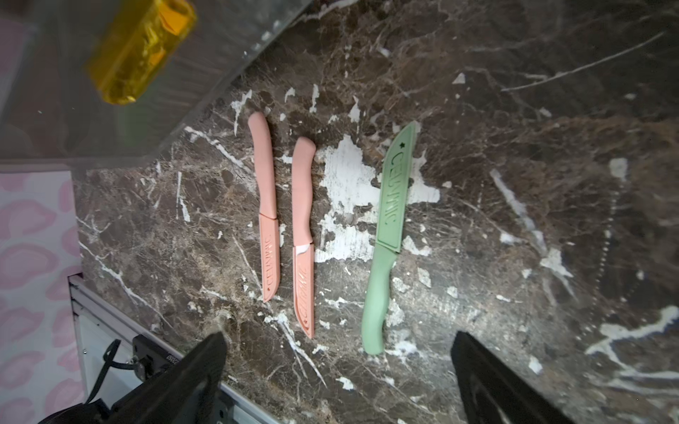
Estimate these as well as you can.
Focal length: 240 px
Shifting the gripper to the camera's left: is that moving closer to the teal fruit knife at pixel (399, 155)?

No.

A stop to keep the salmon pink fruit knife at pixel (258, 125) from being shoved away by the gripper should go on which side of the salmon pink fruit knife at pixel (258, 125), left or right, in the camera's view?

Left.

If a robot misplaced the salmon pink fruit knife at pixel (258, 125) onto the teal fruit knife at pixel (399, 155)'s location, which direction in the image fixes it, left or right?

Left.

